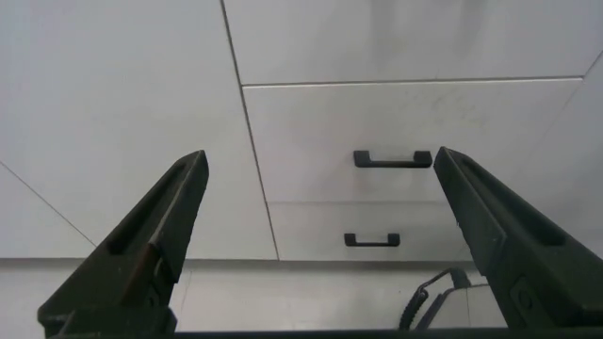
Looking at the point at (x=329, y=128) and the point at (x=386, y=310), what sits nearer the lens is the point at (x=329, y=128).
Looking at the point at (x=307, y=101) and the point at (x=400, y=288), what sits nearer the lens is the point at (x=307, y=101).
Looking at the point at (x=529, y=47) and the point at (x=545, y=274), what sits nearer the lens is the point at (x=545, y=274).
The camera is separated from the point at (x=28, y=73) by 0.355m.
